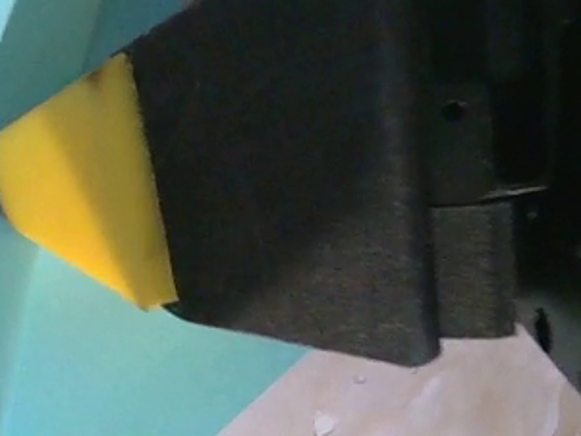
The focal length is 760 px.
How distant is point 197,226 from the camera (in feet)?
0.313

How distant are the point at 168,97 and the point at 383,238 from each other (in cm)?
3.1

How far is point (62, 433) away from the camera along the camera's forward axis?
0.422ft

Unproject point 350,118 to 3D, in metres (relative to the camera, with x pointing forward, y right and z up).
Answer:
(0.092, 0.007, 0.012)

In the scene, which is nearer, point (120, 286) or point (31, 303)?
point (120, 286)

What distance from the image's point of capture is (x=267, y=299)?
3.86 inches

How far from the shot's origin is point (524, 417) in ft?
0.827

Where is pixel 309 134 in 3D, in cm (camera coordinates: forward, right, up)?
(9.2, 0.2, 1.0)

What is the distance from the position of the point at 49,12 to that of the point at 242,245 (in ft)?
0.193

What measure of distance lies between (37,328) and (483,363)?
149 millimetres

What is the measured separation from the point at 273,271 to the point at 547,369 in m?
0.191

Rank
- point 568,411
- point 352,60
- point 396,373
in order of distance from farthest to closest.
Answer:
point 568,411 → point 396,373 → point 352,60

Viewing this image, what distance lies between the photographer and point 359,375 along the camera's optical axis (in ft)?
0.624

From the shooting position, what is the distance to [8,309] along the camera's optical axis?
0.121 metres

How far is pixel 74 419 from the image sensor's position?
0.429ft

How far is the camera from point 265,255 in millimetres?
96

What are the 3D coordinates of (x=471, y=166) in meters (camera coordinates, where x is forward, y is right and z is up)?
(0.100, 0.022, 0.006)

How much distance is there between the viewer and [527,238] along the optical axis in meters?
0.108

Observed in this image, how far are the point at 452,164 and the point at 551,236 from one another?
0.016 meters

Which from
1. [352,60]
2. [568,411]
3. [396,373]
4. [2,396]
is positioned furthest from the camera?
[568,411]

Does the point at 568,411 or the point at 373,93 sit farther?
the point at 568,411

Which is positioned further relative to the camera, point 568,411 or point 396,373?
point 568,411
